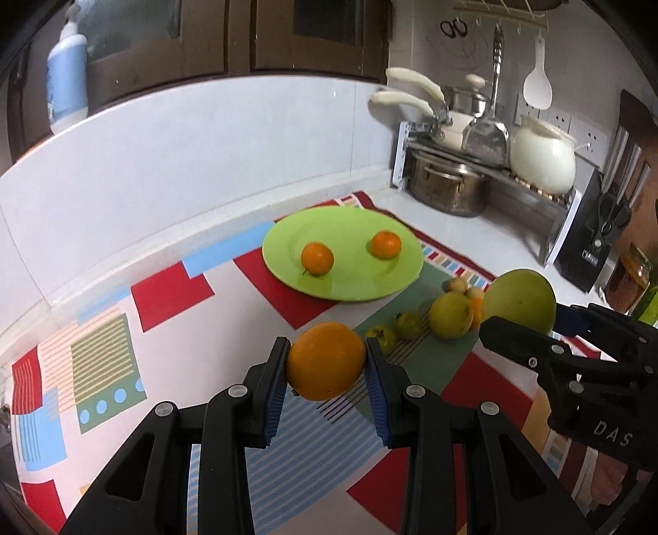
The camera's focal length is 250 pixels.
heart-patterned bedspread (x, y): no heart-patterned bedspread visible
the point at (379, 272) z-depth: 12.7 in
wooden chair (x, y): not found
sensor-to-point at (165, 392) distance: 7.4 in
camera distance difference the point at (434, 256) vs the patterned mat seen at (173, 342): 5.1 in
